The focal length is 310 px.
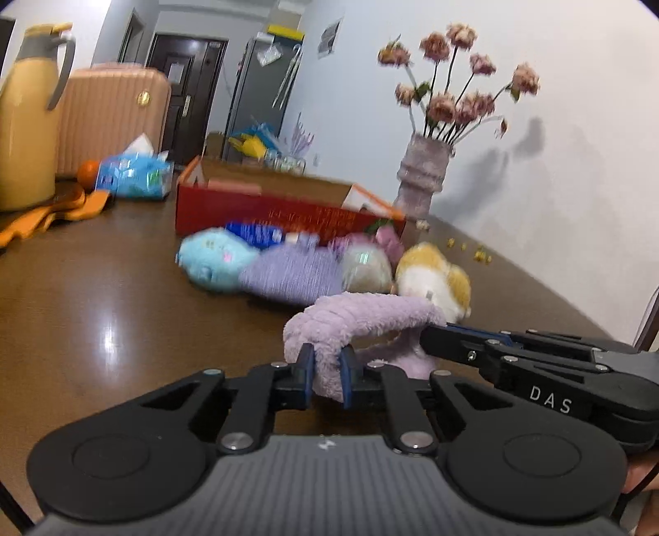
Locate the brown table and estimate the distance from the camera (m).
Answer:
(124,297), 0.226 m

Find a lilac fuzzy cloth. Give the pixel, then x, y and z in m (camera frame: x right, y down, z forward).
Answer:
[363, 313], at (0.019, 0.021, 0.166)

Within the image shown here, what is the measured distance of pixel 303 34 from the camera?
2532 millimetres

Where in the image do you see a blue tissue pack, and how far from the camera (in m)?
[136,175], 0.422 m

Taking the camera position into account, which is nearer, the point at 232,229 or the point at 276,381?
the point at 276,381

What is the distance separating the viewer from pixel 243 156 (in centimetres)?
284.0

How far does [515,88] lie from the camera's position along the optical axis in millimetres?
563

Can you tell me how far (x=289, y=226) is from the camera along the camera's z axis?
1.314 ft

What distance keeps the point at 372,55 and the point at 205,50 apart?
3549mm

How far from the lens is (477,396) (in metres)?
0.079

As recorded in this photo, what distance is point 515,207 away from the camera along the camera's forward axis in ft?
2.431

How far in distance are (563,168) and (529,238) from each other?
22.0cm

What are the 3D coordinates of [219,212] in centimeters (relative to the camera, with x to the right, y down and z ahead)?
(-13.5, -7.7, 36.3)

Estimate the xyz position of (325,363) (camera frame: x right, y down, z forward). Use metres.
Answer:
(-0.001, 0.042, 0.144)

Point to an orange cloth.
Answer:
(62, 215)

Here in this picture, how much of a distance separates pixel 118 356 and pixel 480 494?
21.7 centimetres

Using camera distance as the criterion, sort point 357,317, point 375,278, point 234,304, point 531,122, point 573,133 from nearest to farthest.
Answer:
point 357,317
point 234,304
point 375,278
point 573,133
point 531,122

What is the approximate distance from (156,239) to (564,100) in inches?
38.28

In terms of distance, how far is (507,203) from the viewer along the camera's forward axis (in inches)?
30.04

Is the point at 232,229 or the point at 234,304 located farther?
the point at 232,229

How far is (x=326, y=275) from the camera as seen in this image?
11.11 inches
